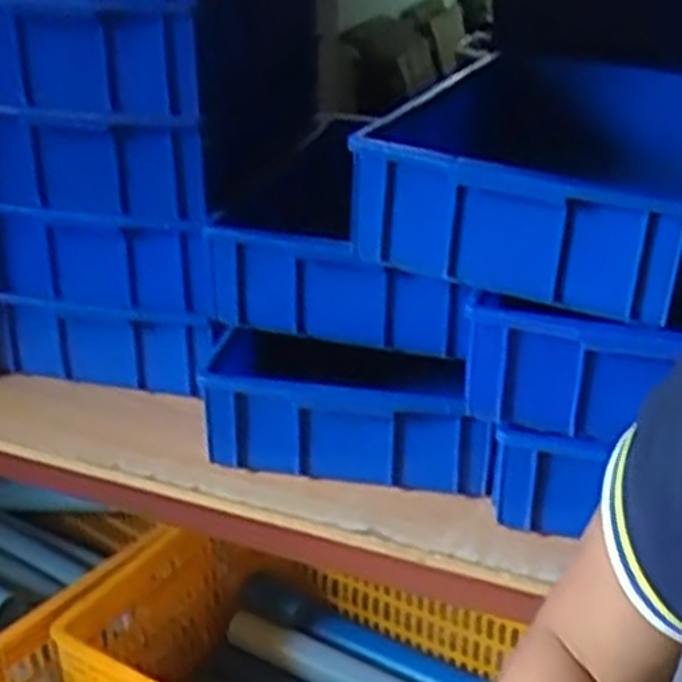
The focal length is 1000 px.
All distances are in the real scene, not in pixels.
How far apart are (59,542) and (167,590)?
1.062 feet

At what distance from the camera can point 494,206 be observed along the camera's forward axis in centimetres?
74.4

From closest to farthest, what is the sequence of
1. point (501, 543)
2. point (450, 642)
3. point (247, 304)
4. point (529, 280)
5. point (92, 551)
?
point (529, 280) < point (501, 543) < point (247, 304) < point (450, 642) < point (92, 551)

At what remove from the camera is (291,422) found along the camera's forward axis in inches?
34.92

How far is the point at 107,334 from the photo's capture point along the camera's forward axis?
99.1 cm

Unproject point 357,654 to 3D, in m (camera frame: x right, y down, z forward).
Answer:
(0.024, 0.471, 1.501)

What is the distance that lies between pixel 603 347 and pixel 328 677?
2.923ft

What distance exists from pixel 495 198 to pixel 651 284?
0.427ft

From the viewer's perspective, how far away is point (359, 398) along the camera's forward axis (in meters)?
0.865

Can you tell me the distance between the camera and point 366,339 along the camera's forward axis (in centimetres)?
92.4

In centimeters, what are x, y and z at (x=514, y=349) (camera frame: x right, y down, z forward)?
(13.3, 0.6, 76.3)

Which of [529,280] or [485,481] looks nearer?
[529,280]

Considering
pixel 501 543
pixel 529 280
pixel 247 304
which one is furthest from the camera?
pixel 247 304

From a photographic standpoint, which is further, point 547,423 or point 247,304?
point 247,304

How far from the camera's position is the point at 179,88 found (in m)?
0.867

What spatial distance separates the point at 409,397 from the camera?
2.812ft

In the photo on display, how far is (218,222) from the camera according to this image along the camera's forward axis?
0.958m

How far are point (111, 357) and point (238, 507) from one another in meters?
0.224

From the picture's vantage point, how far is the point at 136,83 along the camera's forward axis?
96.8 centimetres

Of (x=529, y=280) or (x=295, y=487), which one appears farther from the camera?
(x=295, y=487)

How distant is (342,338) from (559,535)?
10.36 inches

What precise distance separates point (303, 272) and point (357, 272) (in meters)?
0.051

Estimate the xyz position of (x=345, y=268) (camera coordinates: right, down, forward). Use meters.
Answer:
(0.004, -0.064, 0.881)
